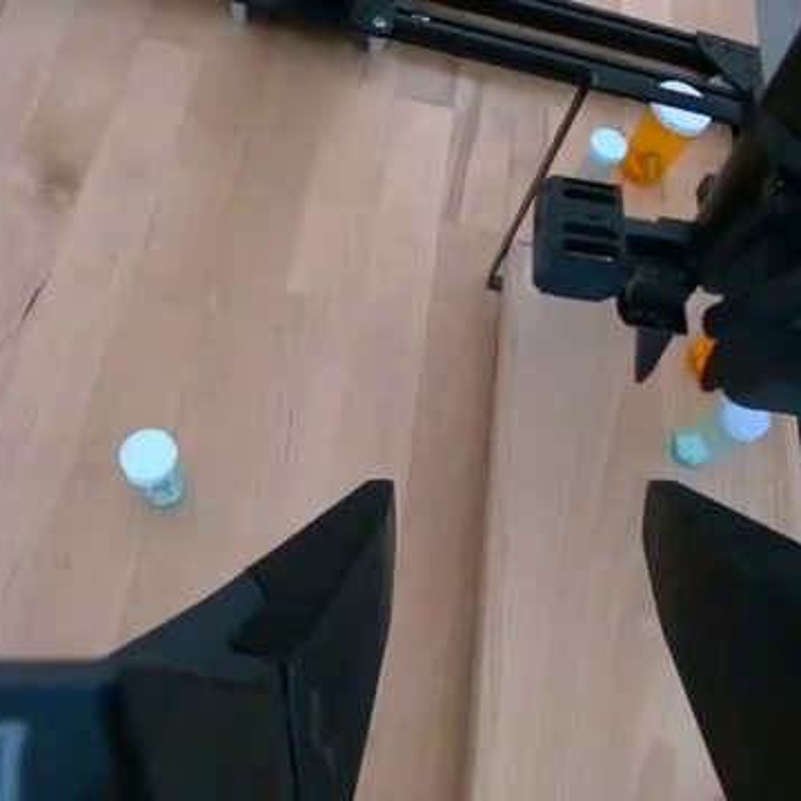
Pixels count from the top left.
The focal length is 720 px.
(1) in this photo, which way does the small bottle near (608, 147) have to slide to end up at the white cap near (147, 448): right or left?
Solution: left
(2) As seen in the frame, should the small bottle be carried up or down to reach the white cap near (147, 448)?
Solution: down
